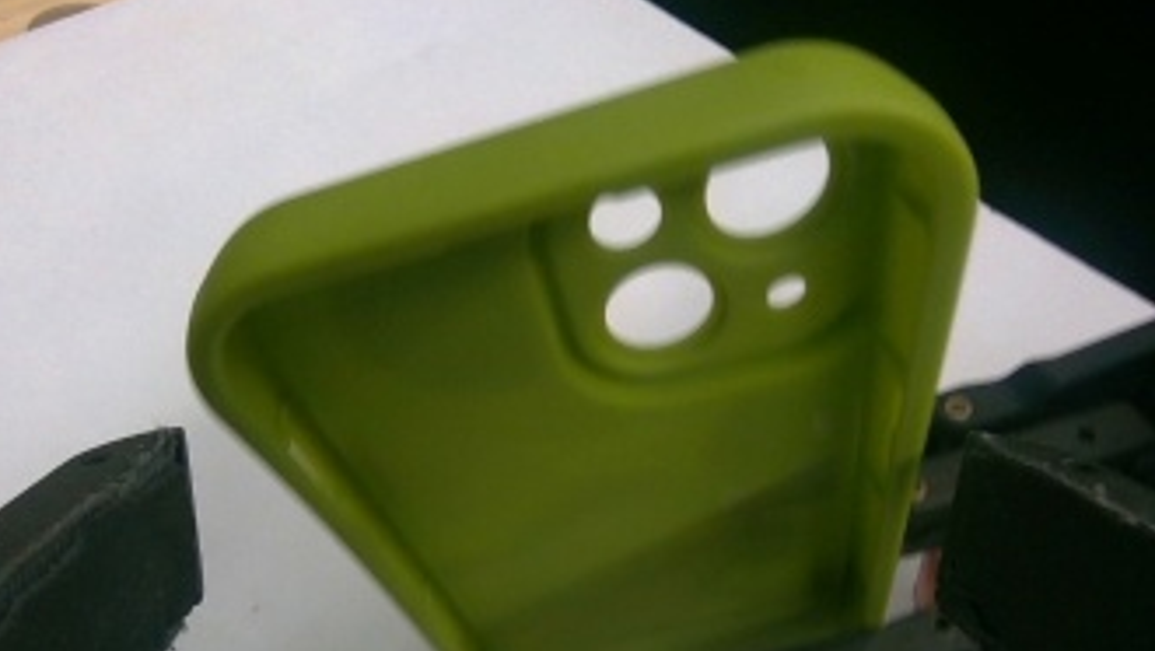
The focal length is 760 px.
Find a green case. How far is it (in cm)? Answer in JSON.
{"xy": [617, 498], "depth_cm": 11.9}
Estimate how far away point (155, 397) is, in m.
0.238
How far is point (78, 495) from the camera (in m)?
0.070
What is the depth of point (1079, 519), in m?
0.068
